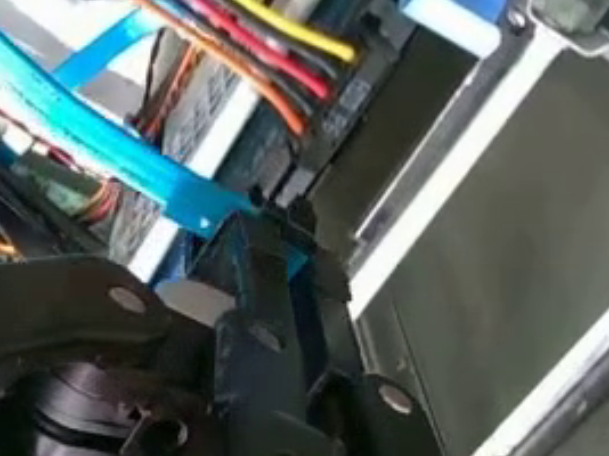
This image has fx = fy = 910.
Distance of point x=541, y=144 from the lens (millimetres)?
268mm.
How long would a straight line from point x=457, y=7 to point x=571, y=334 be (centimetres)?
6.9cm.
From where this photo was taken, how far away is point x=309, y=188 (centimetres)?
17.1cm.
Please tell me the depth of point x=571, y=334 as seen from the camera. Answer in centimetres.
18.0cm.
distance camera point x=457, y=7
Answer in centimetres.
14.8cm.
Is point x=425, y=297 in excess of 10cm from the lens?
Yes.
